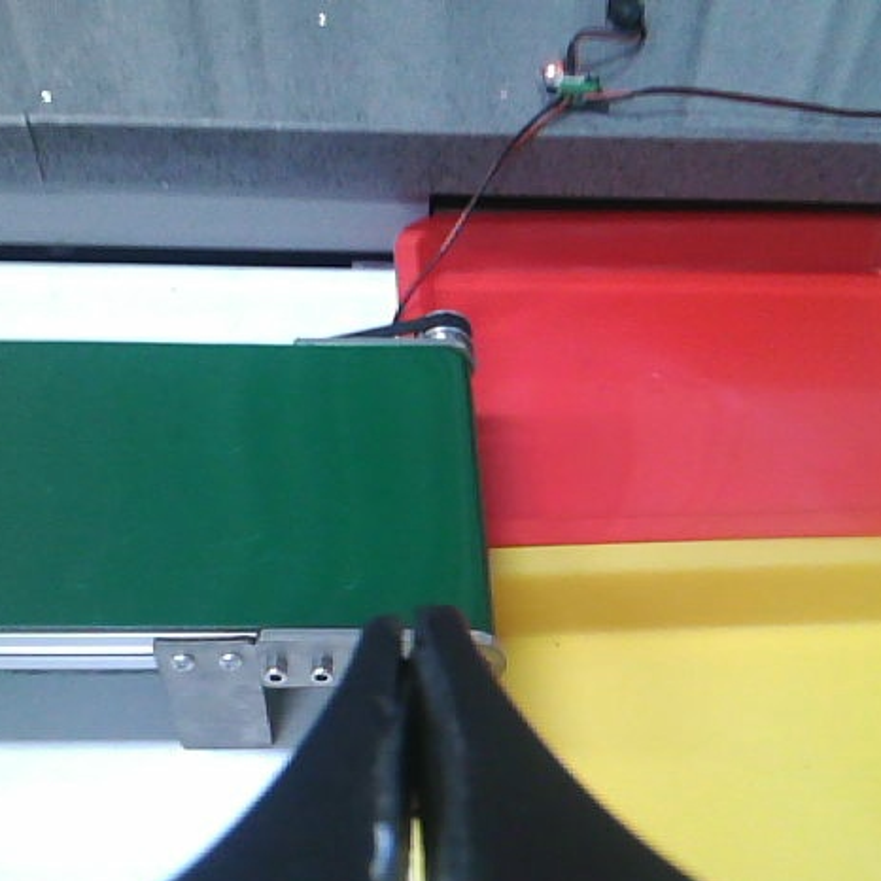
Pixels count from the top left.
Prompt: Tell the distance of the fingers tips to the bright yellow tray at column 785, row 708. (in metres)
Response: The gap from the gripper tips to the bright yellow tray at column 785, row 708 is around 0.295 m.

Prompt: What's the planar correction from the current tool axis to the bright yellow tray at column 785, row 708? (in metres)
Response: Aligning the claw with the bright yellow tray at column 785, row 708 in the gripper's frame takes 0.142 m right and 0.156 m down.

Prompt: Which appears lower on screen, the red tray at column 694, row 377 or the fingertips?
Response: In the photo, the fingertips appear lower than the red tray at column 694, row 377.

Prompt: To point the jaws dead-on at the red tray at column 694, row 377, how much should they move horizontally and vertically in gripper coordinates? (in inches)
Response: To line the gripper up with the red tray at column 694, row 377 in its own frame, it should move 6.0 in right and 3.2 in down.

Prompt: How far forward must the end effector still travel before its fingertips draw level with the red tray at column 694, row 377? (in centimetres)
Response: Moving straight along its axis, the tool tip reaches the level of the red tray at column 694, row 377 after 39.2 cm.

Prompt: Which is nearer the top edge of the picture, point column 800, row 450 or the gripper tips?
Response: Point column 800, row 450 is nearer the top of the picture than the gripper tips.

